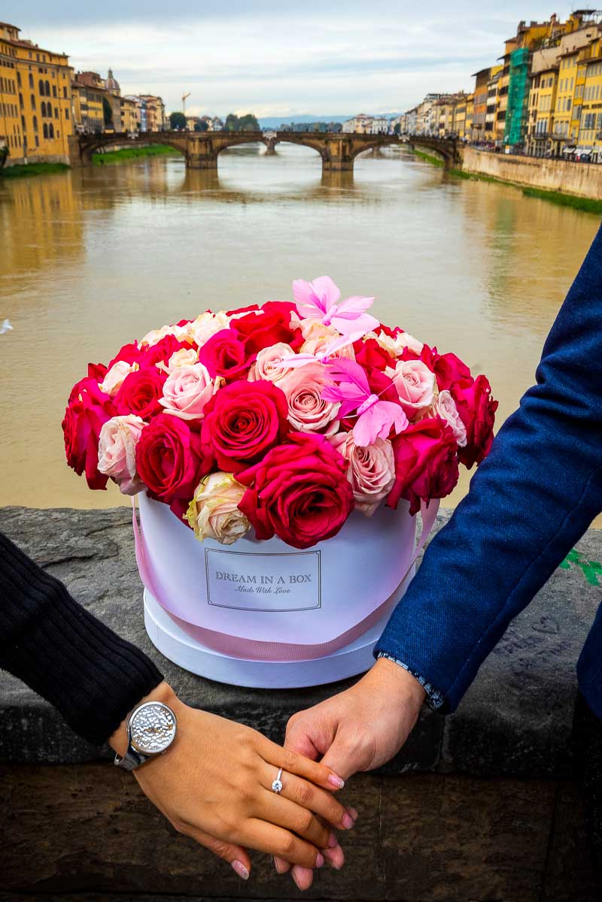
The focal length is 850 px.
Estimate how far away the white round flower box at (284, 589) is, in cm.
80.3
